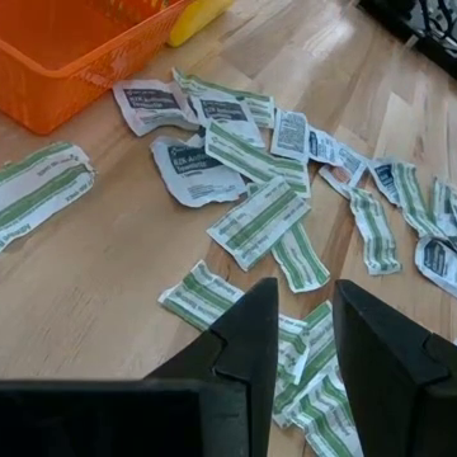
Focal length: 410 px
How far should the end effector advance along its axis to be level with the green-striped adhesive bandage packet near [4, 205]? Roughly is fine. Tell me briefly.
Close to 98 millimetres.
Is the green-striped adhesive bandage packet near [4, 205] left or right of the robot hand? Tell me briefly.
Going by the photo, left.
